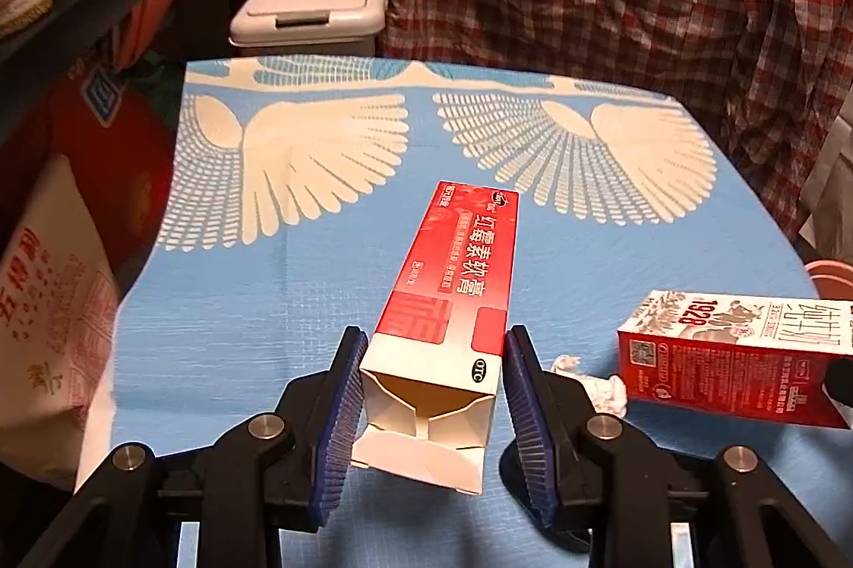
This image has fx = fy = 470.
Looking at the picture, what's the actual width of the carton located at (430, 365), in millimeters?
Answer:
33 millimeters, roughly.
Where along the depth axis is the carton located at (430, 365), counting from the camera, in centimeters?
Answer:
It's about 11.1 centimeters away.
